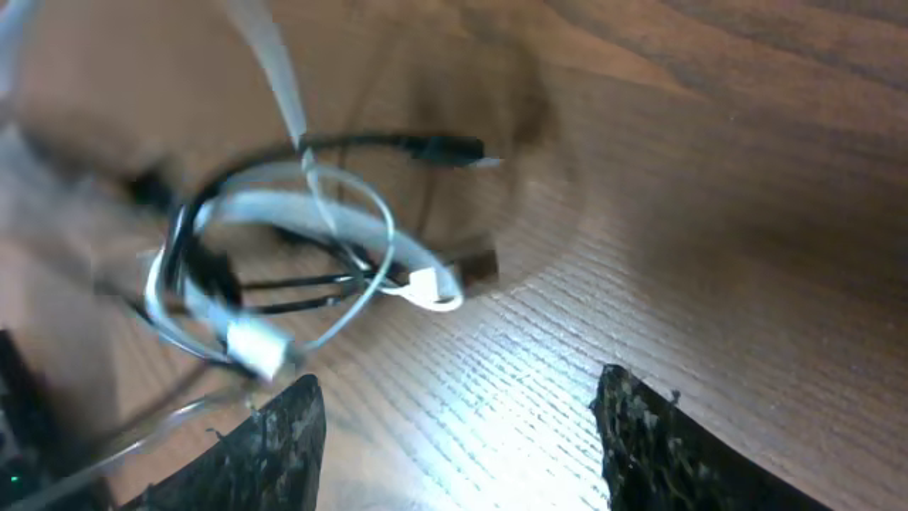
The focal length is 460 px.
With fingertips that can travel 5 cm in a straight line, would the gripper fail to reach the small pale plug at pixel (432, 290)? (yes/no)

Yes

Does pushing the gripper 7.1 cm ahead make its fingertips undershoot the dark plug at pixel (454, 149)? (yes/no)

Yes

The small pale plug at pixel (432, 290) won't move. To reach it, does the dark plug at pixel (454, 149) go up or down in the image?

Down

